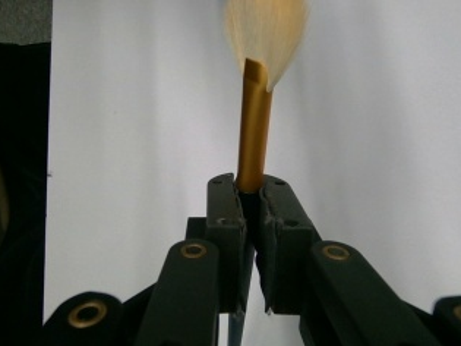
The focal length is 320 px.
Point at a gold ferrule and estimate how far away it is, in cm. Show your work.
Position in the image: (253, 128)
Edges: (251, 193), (259, 64)
Apparent span = sqrt((259 - 251)^2 + (193 - 64)^2) = 129 px
Physical span: about 3.9 cm
Depth = focal length * physical span / apparent span = 320 * 3.9 / 129 = 9.7 cm
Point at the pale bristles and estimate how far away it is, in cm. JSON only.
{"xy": [265, 28], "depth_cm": 8.1}
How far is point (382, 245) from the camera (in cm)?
18.8
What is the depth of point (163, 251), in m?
0.19
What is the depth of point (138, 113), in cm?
21.3
